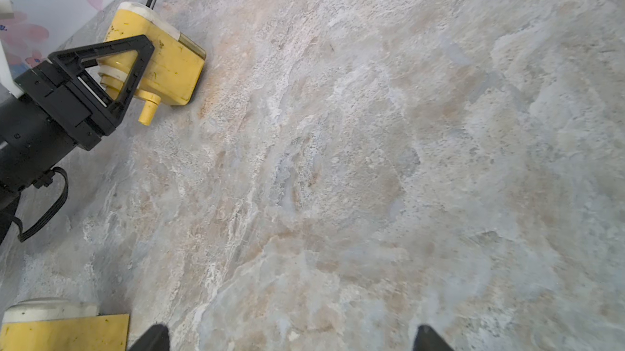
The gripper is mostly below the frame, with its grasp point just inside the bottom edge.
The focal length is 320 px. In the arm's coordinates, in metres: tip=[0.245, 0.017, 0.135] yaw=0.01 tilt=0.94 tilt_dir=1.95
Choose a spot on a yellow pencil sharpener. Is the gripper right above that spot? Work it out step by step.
Yellow pencil sharpener: at (160, 63)
Where the gripper would land: (385, 320)
Offset right in the image ~ -0.182 m
Offset up in the image ~ 0.205 m
Image right, in the arm's axes = (cos(yaw), sin(yaw)) = (cos(0.01), sin(0.01)) = (1.000, 0.010)
Image up, in the arm's axes = (-sin(yaw), cos(yaw)) = (-0.010, 1.000)
Move = offset right * image right + offset up * image up = -0.182 * (1.000, 0.010) + 0.205 * (-0.010, 1.000) = (-0.184, 0.203) m
Goal = tip + move = (0.245, 0.017) + (-0.184, 0.203) = (0.061, 0.220) m
Distance to move = sqrt((-0.184)**2 + 0.203**2) = 0.274 m
Lined up (within 0.02 m)? 0.274 >= 0.02, so no
